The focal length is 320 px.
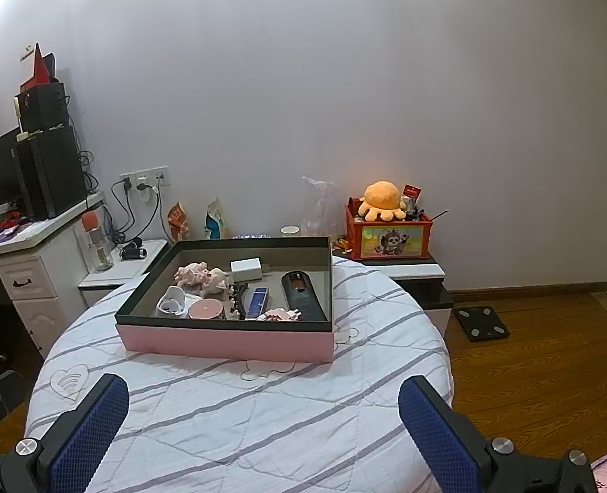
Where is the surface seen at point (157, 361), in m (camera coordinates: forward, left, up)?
(0.364, 0.185, -0.144)

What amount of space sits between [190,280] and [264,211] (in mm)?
957

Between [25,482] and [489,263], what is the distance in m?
1.858

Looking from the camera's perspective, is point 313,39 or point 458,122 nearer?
point 313,39

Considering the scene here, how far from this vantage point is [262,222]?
1430 mm

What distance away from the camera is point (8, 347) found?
128.3cm

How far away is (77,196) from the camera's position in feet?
3.835

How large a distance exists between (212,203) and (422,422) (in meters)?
1.392

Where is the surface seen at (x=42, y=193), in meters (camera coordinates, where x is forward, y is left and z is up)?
(0.977, 1.028, 0.253)

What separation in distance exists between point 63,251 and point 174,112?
737 mm

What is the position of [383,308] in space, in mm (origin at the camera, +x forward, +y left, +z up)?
(455, -118, -87)

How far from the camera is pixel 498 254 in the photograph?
153.3cm

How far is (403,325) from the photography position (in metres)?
0.417

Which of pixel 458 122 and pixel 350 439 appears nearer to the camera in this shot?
pixel 350 439

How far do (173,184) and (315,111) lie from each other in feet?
2.273

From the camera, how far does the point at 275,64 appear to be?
3.805ft

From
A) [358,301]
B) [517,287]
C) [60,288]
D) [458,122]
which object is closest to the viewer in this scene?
[358,301]

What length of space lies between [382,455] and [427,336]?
190mm

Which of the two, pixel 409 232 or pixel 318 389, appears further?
pixel 409 232

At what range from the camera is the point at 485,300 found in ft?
5.402

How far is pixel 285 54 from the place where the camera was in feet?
3.749

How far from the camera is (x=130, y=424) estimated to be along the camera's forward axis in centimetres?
27.1

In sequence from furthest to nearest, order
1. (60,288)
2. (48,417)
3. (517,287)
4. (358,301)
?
(517,287) → (60,288) → (358,301) → (48,417)
